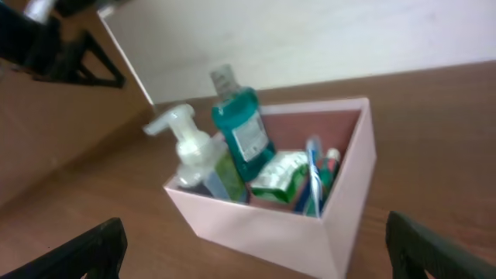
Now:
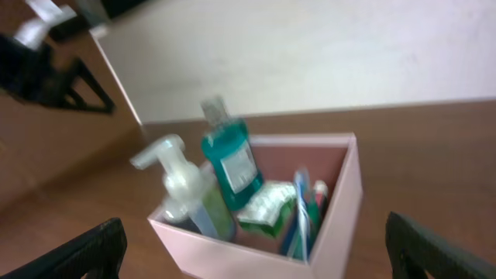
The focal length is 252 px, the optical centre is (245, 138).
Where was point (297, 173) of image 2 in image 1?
[309, 140]
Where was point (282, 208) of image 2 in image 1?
[294, 175]
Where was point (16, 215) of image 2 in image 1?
[43, 192]
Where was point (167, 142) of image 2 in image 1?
[178, 111]
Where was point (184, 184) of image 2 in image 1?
[196, 151]
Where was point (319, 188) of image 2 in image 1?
[331, 155]
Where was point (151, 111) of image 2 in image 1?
[162, 91]
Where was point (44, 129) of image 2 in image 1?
[61, 111]
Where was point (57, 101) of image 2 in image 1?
[69, 75]
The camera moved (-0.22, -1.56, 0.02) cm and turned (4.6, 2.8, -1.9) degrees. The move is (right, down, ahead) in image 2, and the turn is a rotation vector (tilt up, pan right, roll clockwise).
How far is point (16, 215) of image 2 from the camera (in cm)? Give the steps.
In image 1: (43, 192)
Lens distortion: small
Corrected for the turn = (43, 192) rotated by (-4.6, -2.8, 1.9) degrees = (15, 209)
Parallax in y = 209 − 215 = -6 px, too small to triangulate
Estimated depth ≈ 63.0 cm
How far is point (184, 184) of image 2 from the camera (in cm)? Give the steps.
In image 1: (196, 151)
Lens distortion: small
Corrected for the turn = (196, 151) rotated by (-4.6, -2.8, 1.9) degrees = (182, 170)
Parallax in y = 170 − 184 = -14 px
Pixels from centre = 170 − 138 = 32 px
Depth = (focal length × move down − pixels from centre × move ahead) / parallax = (252 × (-1.56) − 32 × 0.02) / (-14) = (-393.12 − 0.64) / (-14) = -393.76 / (-14) = 28.1 cm
